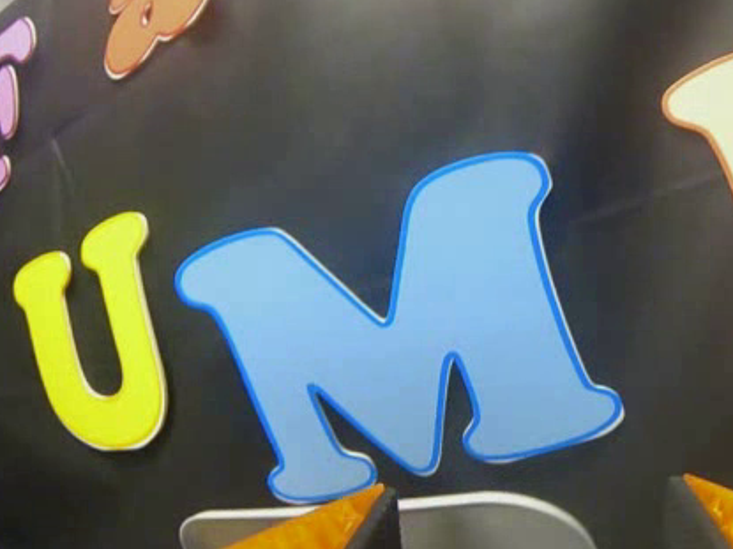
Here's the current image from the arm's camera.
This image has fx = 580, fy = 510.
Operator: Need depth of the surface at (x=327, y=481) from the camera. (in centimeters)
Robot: 57.5 cm.
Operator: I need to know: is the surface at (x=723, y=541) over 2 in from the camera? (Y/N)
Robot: Y.
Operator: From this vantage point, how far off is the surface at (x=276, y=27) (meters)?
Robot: 0.629 m.
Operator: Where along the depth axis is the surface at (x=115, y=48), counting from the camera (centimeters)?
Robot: 74.5 cm.
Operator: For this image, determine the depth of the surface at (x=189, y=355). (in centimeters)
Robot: 66.1 cm.
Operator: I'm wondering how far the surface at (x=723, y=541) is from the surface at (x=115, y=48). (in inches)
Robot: 36.2 in.
